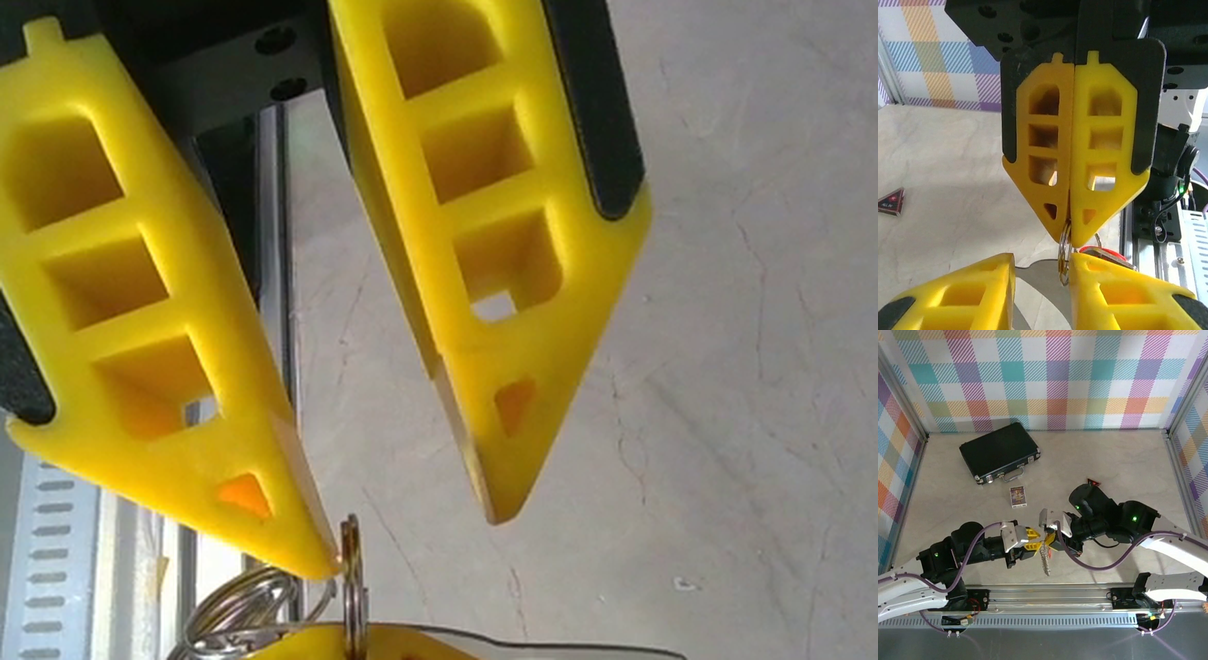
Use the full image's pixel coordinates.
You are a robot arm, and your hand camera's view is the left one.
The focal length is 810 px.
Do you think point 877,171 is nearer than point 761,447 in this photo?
No

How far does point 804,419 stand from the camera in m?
0.39

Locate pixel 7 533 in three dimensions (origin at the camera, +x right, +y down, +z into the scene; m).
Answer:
(-0.204, 0.096, 0.357)

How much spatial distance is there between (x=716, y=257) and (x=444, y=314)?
0.37m

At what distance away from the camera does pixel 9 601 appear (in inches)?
13.55

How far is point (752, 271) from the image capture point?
0.42 metres

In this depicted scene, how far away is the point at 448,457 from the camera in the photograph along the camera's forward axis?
37.7cm

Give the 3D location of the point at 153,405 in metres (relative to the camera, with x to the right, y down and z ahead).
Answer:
(-0.033, 0.009, 0.090)

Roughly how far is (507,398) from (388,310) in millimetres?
320

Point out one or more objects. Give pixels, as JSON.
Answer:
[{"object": "keyring", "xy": [350, 565]}]

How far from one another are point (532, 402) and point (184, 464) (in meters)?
0.04

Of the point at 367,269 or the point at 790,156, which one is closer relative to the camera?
the point at 367,269

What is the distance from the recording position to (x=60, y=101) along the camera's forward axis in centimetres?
7.8

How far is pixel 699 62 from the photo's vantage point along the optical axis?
0.48m

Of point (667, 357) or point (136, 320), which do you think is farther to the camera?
point (667, 357)

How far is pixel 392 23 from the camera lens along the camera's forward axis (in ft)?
0.28

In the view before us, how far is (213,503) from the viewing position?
85 mm

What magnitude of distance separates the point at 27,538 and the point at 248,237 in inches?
7.34
